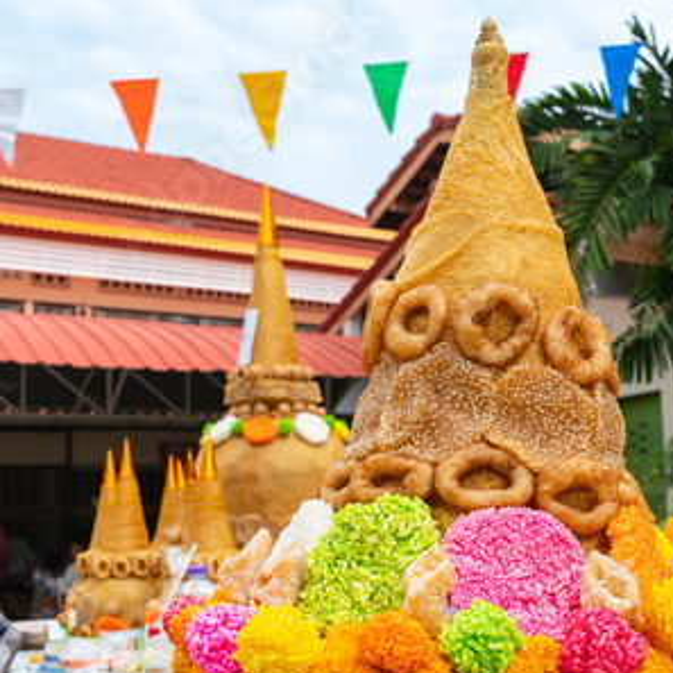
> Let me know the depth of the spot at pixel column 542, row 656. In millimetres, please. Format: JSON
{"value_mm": 988}
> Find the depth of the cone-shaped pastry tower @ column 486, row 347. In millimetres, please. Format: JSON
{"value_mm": 1200}
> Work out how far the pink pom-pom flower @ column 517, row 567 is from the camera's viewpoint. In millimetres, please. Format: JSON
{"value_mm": 1099}
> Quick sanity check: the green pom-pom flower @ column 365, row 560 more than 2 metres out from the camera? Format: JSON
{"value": false}
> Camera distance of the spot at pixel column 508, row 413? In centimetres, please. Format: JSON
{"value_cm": 121.0}
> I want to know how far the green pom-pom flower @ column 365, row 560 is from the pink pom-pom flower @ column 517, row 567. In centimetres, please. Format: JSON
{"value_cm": 13.3}
